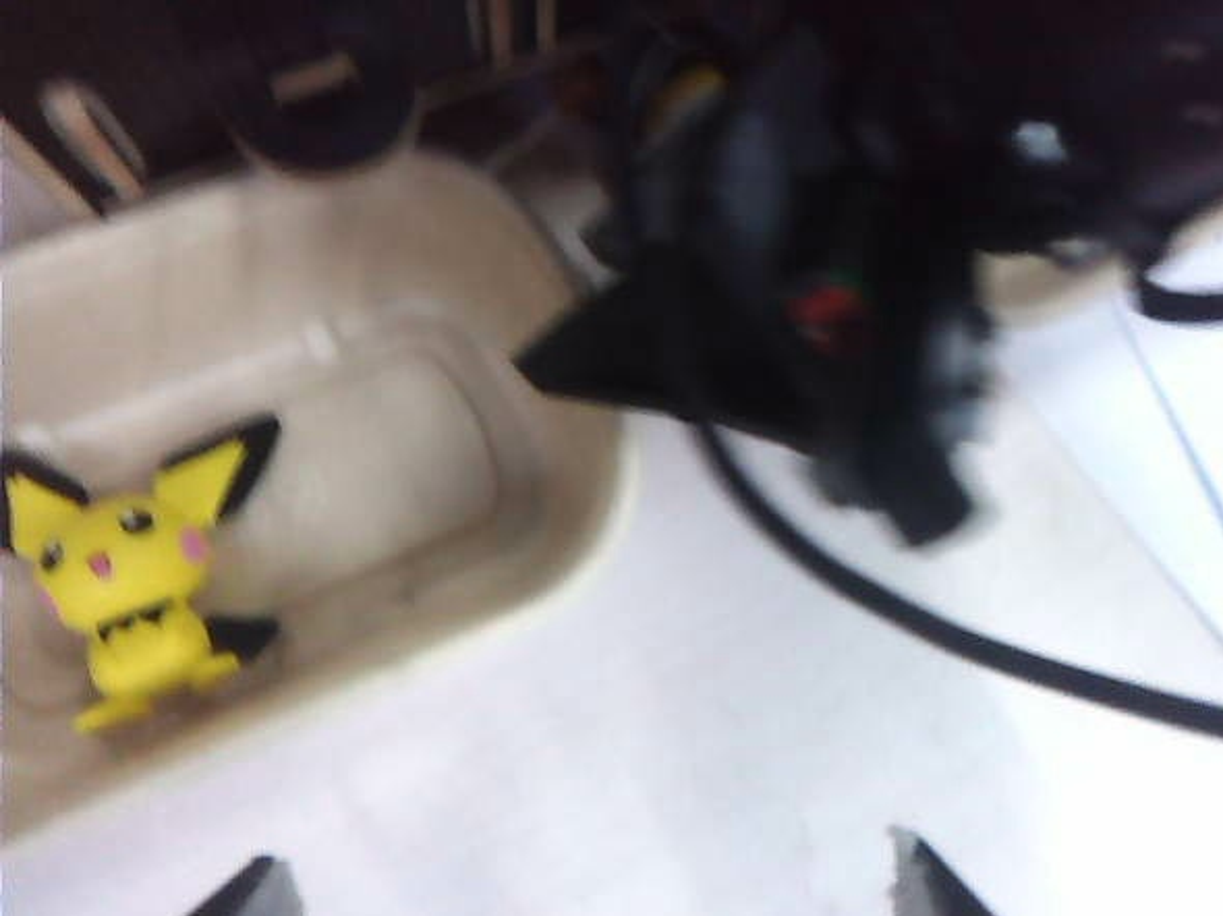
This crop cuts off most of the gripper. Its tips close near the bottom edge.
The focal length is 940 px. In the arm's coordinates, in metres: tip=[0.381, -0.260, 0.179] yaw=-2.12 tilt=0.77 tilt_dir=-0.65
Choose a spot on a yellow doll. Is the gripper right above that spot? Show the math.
Yellow doll: at (121, 558)
Where the gripper would land: (581, 803)
Error right in the picture ~ -0.107 m
Error up in the picture ~ 0.052 m
Picture right, in the arm's axes = (cos(yaw), sin(yaw)) = (cos(-2.12), sin(-2.12)) = (-0.522, -0.853)
Picture up, in the arm's axes = (-sin(yaw), cos(yaw)) = (0.853, -0.522)
Move = error right * picture right + error up * picture up = -0.107 * (-0.522, -0.853) + 0.052 * (0.853, -0.522) = (0.100, 0.064) m
Target = tip + move = (0.381, -0.260) + (0.100, 0.064) = (0.481, -0.196) m
Distance to move = sqrt(0.100**2 + 0.064**2) = 0.119 m
Lined up (within 0.02 m)? 0.119 >= 0.02, so no
